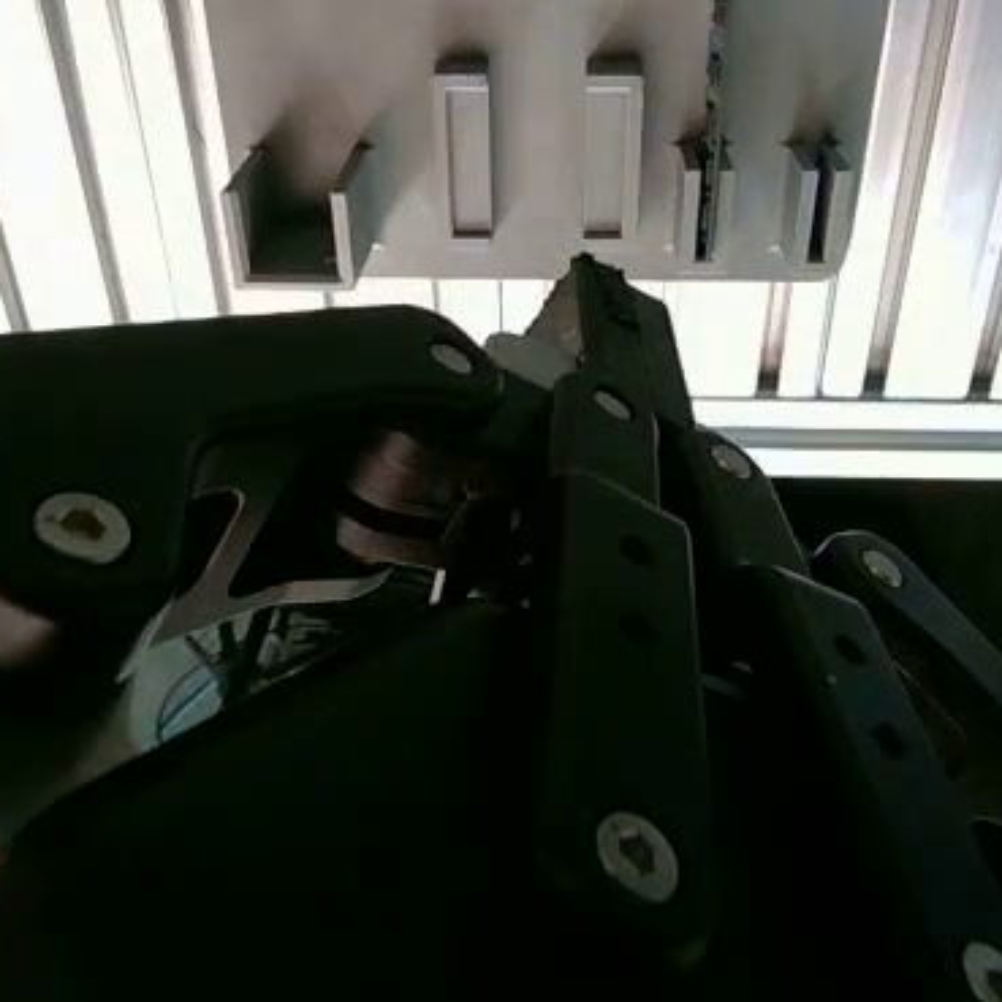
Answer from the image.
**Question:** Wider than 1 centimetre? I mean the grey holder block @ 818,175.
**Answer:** yes

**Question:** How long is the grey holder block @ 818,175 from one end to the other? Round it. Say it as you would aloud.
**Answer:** four centimetres

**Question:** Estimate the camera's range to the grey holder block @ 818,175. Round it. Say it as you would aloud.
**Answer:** thirty-three centimetres

